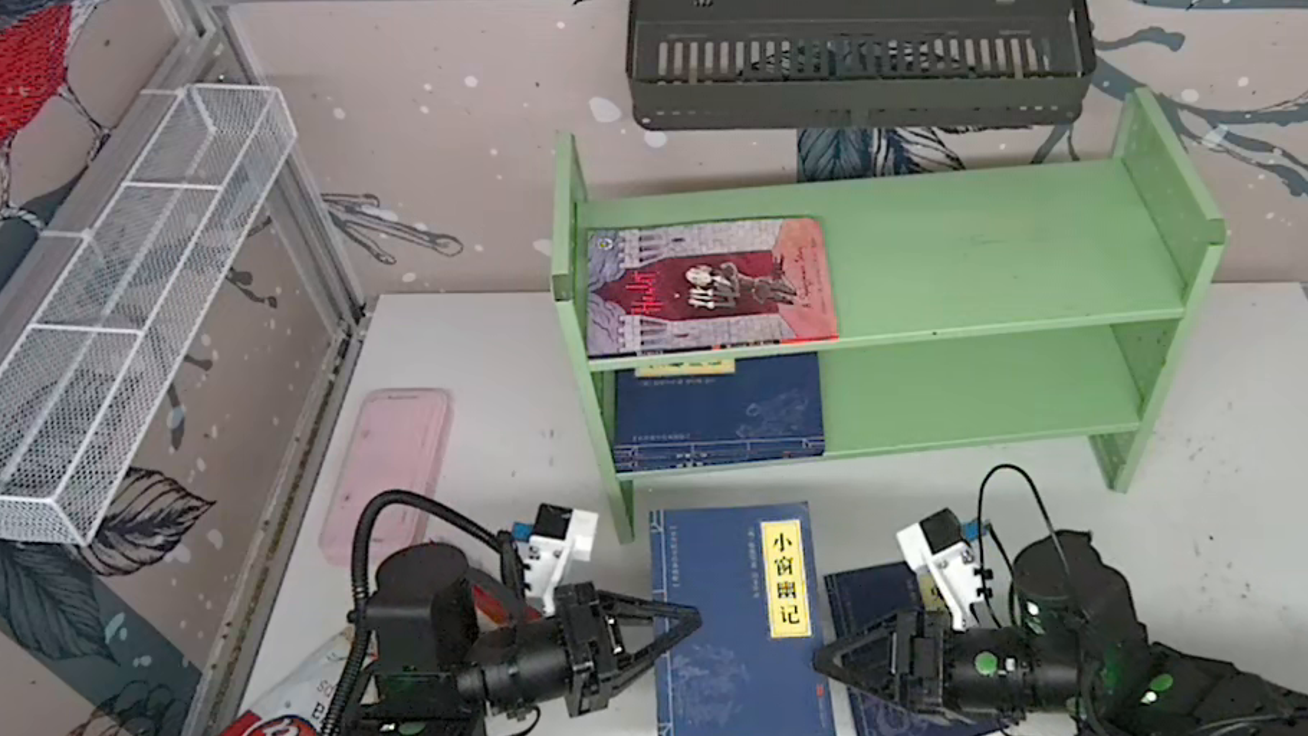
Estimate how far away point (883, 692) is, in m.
0.707
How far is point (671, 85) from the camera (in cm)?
93.9
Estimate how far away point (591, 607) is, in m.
0.721
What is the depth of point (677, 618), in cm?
76.3
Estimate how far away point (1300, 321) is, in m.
1.224
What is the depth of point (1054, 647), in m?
0.661
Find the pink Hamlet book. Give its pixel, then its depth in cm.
(657, 286), 84.2 cm
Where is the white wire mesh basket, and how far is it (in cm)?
(95, 337), 77.6 cm
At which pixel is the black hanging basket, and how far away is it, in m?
(791, 49), 1.076 m
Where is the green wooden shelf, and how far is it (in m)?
(1009, 301), 0.861 m
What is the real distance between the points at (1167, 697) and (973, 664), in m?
0.127
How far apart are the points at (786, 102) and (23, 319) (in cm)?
59.4
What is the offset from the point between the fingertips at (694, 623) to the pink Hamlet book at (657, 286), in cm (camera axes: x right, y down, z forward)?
-3.7, -25.6, 7.0
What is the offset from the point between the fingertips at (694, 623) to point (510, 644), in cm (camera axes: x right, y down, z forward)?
-11.9, 0.0, -6.3
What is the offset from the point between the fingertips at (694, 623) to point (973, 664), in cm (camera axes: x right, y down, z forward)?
19.5, 1.4, -6.2
